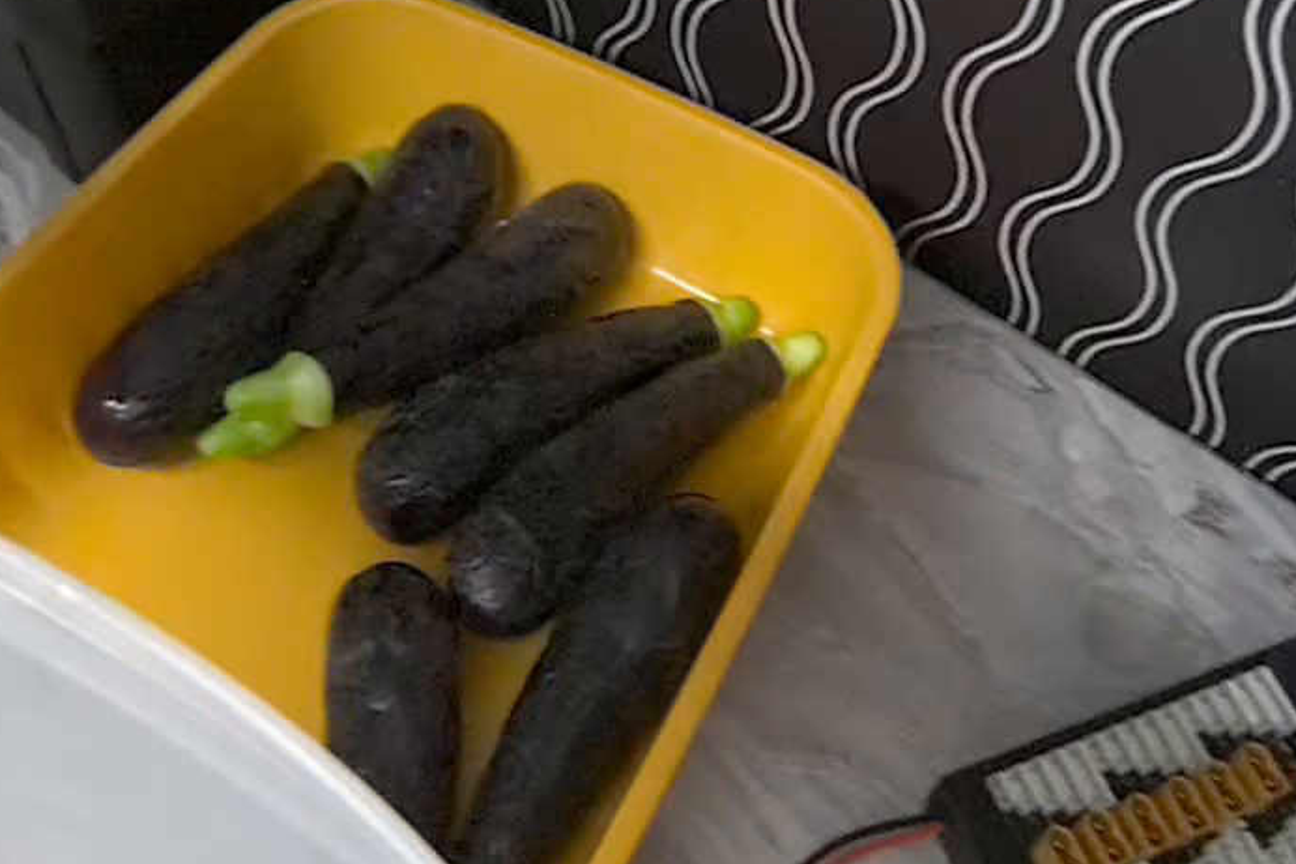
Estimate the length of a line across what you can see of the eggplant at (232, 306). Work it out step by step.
Real size ≈ 13.5 cm
Endpoints: (91, 452), (363, 174)
Size in the image = sqrt((363 - 91)^2 + (452 - 174)^2) = 389 px
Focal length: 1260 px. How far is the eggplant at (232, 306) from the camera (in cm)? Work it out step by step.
Distance from the camera = focal length * real size / size in the image = 1260 * 13.5 / 389 = 43.7 cm
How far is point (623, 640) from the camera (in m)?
0.36
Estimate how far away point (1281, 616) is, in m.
0.43
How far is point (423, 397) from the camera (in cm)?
41.2
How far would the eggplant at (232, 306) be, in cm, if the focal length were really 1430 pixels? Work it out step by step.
Distance from the camera = focal length * real size / size in the image = 1430 * 13.5 / 389 = 49.6 cm
